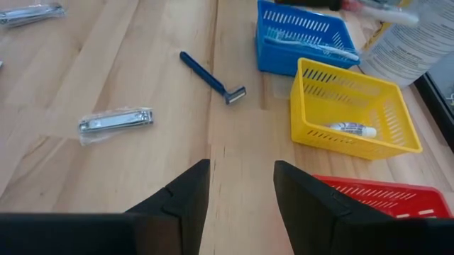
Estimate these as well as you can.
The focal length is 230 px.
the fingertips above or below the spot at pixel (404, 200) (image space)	above
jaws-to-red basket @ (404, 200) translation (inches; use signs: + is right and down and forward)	[+7.5, +4.3, +4.6]
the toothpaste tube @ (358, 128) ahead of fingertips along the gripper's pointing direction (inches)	7.6
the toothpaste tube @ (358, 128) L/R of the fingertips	right
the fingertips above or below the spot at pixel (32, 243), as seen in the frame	above
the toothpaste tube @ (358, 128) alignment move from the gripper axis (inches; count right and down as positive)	[+6.7, +2.0]
